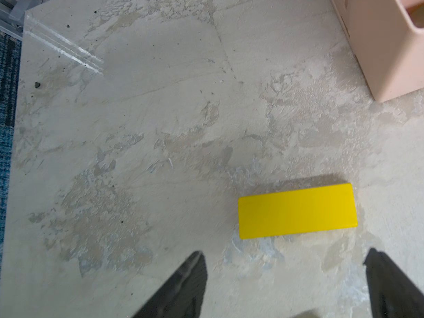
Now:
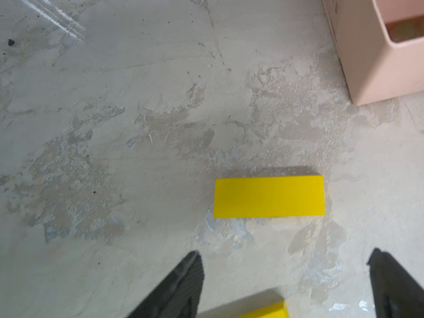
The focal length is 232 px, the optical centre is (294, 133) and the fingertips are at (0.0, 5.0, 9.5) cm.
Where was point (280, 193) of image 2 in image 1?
[306, 206]
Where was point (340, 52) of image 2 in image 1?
[355, 48]
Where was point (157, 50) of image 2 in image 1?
[169, 73]
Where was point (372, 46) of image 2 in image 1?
[393, 36]
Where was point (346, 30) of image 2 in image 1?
[360, 24]
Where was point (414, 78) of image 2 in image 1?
out of view
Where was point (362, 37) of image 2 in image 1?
[380, 28]
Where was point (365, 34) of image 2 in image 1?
[384, 24]
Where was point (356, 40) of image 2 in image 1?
[372, 33]
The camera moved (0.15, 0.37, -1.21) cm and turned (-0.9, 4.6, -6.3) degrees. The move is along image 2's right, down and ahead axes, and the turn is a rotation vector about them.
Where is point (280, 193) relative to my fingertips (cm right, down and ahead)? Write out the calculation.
Match in image 1: (306, 206)
Lens distortion: small
Without the rotation = (306, 206) rotated by (0.9, -4.6, 6.3) degrees = (280, 202)
Parallax in y = 202 - 193 = 9 px, too small to triangulate
Estimated depth ≈ 18.8 cm
Right of the camera ≈ -1.1 cm
Down from the camera ≈ 4.5 cm
Offset = (right, down, depth) - fingertips = (-1.1, 4.5, 18.8) - (0.0, 5.0, 9.5) = (-1.1, -0.5, 9.3) cm
Between the fingers? no
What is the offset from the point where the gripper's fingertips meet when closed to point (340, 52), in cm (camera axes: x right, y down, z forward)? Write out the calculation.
Match in image 1: (355, 48)
Lens distortion: small
Without the rotation = (355, 48) rotated by (0.9, -4.6, 6.3) degrees = (345, 52)
Parallax in x = 345 - 340 = 5 px, too small to triangulate
Estimated depth ≈ 22.1 cm
Right of the camera ≈ 4.5 cm
Down from the camera ≈ -7.2 cm
Offset = (right, down, depth) - fingertips = (4.5, -7.2, 22.1) - (0.0, 5.0, 9.5) = (4.5, -12.2, 12.6) cm
Between the fingers? no
